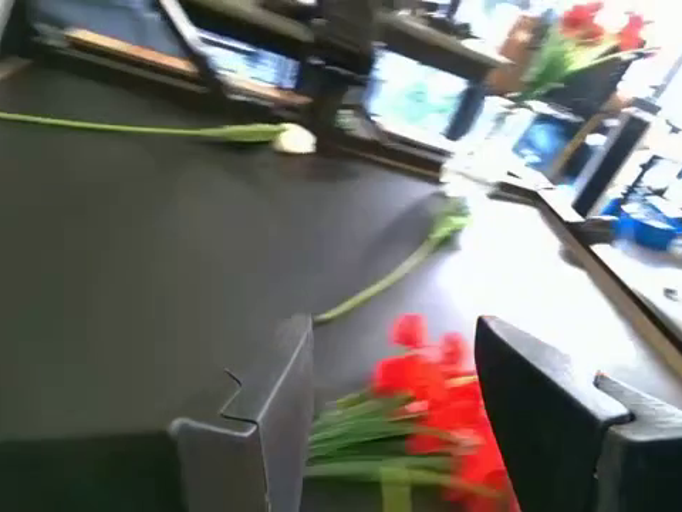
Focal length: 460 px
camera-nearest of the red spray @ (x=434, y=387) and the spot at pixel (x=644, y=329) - The red spray @ (x=434, y=387).
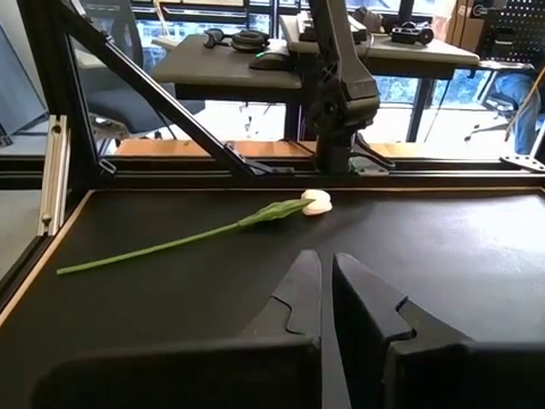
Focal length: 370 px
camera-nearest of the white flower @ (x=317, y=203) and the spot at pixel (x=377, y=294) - The spot at pixel (x=377, y=294).
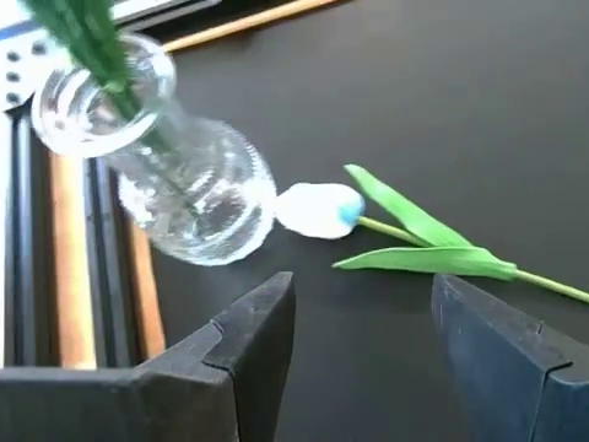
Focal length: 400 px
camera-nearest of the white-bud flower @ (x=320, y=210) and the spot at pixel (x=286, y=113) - The white-bud flower @ (x=320, y=210).
